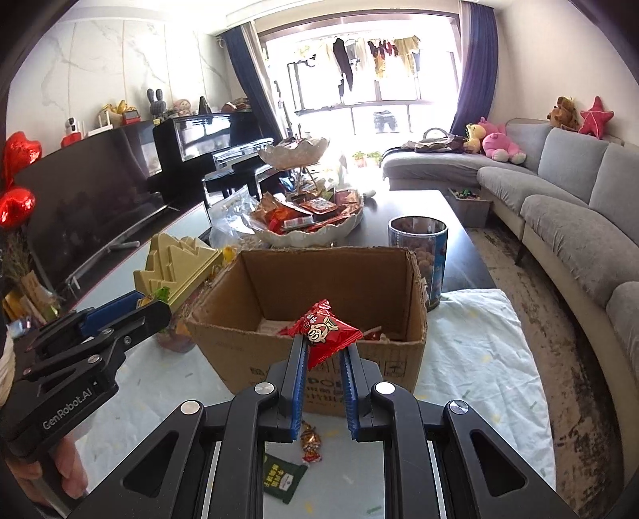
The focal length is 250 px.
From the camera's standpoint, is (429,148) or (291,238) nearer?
(291,238)

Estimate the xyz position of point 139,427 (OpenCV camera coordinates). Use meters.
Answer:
(-0.285, 0.238, 0.245)

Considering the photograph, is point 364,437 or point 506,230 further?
point 506,230

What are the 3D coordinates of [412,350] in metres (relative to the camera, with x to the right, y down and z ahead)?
(0.065, 0.055, 0.165)

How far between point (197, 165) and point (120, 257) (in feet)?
2.74

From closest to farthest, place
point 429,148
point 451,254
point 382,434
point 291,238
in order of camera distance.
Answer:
1. point 382,434
2. point 291,238
3. point 451,254
4. point 429,148

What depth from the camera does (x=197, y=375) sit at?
337mm

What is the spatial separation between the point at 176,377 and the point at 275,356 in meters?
0.26

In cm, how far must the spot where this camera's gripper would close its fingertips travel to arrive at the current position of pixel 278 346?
7.9

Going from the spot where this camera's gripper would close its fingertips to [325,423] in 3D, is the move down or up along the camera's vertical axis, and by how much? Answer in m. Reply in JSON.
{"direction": "down", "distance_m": 0.142}

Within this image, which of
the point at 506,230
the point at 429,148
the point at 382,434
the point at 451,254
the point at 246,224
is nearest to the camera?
the point at 382,434

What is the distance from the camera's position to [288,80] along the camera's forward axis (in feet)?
10.40

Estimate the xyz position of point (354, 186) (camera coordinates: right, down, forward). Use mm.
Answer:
(107, -303, 802)

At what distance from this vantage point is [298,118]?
3.55m

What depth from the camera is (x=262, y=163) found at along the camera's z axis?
209.1 cm

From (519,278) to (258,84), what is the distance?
2.89 meters

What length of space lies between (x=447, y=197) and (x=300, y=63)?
10.951ft

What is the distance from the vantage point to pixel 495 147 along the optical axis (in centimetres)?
153.1

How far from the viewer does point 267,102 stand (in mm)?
2126

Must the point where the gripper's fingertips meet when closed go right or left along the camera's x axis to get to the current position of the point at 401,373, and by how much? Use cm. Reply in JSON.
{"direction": "right", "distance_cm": 6.2}

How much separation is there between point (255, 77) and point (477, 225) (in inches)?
102.61

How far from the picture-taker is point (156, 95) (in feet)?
4.01

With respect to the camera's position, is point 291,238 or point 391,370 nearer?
point 391,370

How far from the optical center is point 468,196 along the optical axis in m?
1.48

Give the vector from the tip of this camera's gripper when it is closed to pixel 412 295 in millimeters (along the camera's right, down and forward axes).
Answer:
(98, -14, 131)

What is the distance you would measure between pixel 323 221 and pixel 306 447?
42.6cm

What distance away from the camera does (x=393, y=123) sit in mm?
3375
